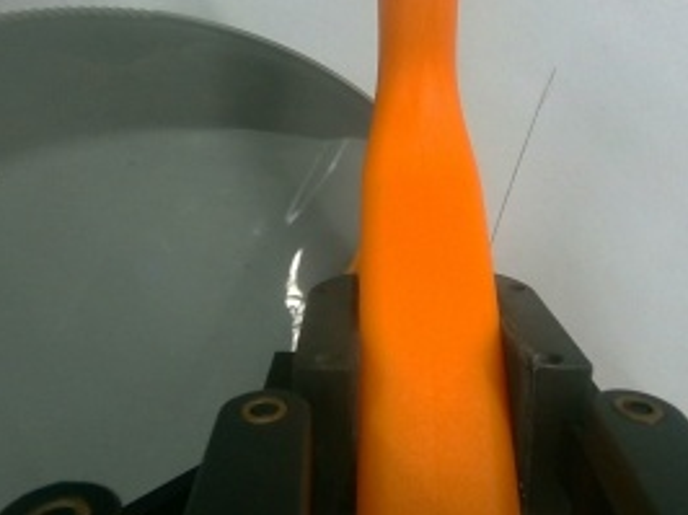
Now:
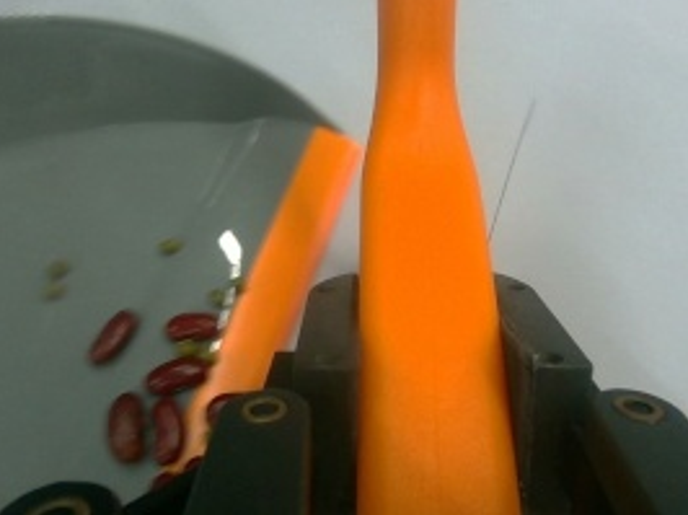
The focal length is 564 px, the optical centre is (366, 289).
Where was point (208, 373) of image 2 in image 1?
hidden
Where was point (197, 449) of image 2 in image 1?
hidden
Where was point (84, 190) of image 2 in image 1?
[162, 194]
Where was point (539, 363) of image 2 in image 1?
on the gripper
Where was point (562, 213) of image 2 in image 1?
[645, 275]
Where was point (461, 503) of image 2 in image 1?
moved
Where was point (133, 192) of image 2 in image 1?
[212, 202]
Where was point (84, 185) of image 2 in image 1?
[163, 189]
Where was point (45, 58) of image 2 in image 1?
[141, 58]
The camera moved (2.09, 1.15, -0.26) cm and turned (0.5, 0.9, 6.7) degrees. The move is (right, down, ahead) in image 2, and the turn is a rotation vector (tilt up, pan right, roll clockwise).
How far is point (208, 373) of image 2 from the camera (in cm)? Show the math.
Same point in image 1: hidden, so can't triangulate
Estimated depth ≈ 15.1 cm
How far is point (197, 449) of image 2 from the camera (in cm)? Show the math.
Same point in image 1: hidden, so can't triangulate
Estimated depth ≈ 14.3 cm
